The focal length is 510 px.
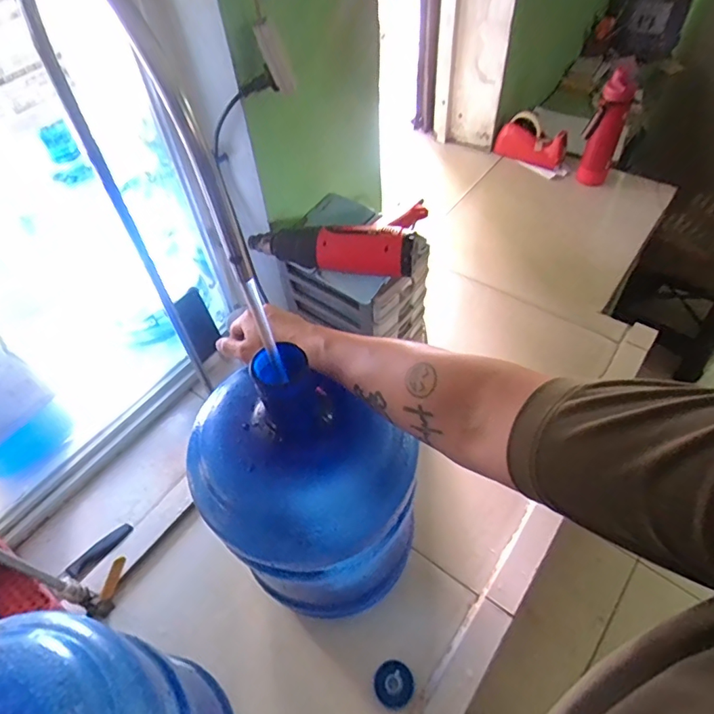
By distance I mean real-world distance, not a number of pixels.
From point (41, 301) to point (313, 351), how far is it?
70.7 centimetres

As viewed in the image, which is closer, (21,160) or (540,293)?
(21,160)

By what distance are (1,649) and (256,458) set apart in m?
0.264

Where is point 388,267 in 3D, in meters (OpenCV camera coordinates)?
(0.046, -0.131, 0.742)

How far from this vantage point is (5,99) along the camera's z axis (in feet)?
1.942

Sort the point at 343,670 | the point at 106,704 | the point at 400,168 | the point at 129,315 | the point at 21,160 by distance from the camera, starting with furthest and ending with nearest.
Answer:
the point at 400,168, the point at 129,315, the point at 21,160, the point at 343,670, the point at 106,704

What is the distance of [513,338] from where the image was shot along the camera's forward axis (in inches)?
46.44

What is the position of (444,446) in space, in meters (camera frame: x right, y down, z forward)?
(0.067, 0.068, 0.384)

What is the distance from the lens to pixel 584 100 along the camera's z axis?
1751 mm

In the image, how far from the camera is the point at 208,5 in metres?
0.600

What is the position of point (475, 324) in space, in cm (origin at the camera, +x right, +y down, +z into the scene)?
(28.6, -7.7, 121.6)

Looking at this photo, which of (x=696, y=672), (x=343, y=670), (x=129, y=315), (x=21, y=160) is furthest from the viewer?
(x=129, y=315)

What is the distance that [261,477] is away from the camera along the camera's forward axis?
0.504 meters

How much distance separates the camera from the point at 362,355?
1.500 feet

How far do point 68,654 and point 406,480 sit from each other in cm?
35.1

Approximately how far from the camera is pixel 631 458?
0.880ft

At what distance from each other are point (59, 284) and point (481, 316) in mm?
893

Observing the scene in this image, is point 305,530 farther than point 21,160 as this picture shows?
No

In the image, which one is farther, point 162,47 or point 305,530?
point 162,47

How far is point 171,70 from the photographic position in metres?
0.698

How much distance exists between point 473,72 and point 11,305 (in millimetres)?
1207

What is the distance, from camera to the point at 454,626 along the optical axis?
77.7cm

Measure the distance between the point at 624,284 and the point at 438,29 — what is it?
1.131 meters
